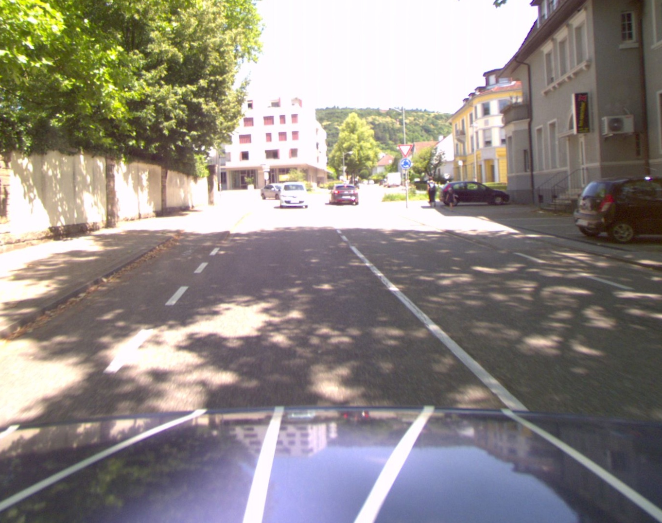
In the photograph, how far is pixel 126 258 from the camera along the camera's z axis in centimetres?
917

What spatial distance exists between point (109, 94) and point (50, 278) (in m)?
5.75

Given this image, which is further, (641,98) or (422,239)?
(641,98)

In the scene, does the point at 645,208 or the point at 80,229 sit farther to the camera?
the point at 80,229

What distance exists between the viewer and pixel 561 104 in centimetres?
2061

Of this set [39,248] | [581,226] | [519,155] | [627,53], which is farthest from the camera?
[519,155]

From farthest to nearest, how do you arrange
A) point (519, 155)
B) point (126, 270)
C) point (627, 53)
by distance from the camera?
1. point (519, 155)
2. point (627, 53)
3. point (126, 270)

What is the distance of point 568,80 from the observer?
754 inches

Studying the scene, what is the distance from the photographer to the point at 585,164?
1857 cm

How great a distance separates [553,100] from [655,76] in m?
5.76

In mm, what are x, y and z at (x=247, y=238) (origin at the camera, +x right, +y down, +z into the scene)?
(-2583, -691, 13034)

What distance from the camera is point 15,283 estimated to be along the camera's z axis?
698 cm

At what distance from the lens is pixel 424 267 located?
8.97 metres

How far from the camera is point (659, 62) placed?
15.8 metres

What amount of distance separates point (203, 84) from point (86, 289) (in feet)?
41.8

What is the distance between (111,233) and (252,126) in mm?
62906

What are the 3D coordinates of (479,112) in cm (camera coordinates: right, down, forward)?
(1673, -1734, 5132)

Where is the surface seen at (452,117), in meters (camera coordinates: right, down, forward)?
(17.35, -21.28, 64.79)

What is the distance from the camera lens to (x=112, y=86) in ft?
33.5

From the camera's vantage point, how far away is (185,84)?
57.8 ft

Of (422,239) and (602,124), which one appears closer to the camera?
(422,239)

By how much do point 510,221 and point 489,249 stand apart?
7.80m

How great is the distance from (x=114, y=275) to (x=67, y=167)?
585 cm
